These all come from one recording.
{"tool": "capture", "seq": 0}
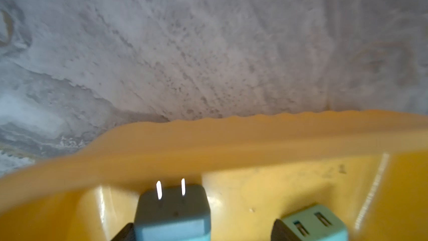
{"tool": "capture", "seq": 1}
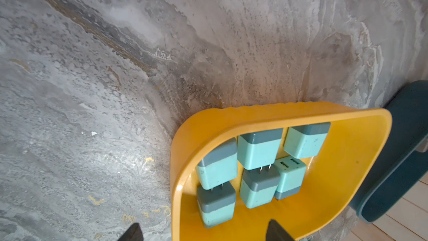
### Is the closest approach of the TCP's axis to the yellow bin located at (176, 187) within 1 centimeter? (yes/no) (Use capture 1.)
No.

